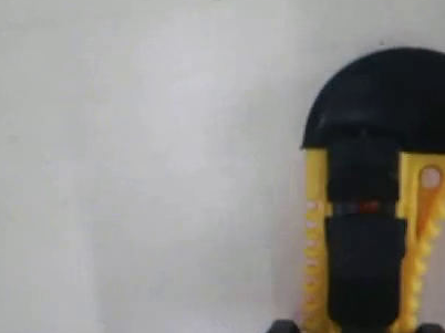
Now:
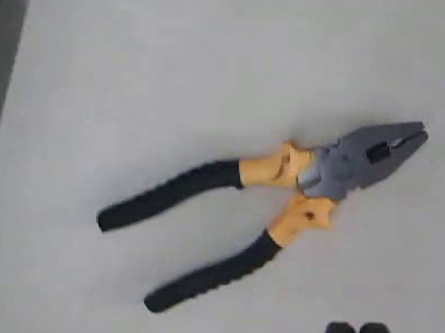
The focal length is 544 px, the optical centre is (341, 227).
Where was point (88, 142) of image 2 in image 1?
out of view
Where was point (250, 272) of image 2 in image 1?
out of view
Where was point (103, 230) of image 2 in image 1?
out of view
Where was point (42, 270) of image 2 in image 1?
out of view
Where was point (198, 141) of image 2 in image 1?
out of view
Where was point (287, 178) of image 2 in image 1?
out of view
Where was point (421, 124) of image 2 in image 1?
out of view
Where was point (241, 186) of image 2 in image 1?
out of view
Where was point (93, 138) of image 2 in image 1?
out of view
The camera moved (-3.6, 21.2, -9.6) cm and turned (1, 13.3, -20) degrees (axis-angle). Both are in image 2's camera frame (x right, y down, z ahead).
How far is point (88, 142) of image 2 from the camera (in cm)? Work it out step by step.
Match in image 1: out of view, so can't triangulate
Estimated depth ~ 24.0 cm
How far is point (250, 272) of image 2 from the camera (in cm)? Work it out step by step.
Match in image 1: out of view, so can't triangulate
Estimated depth ~ 25.4 cm
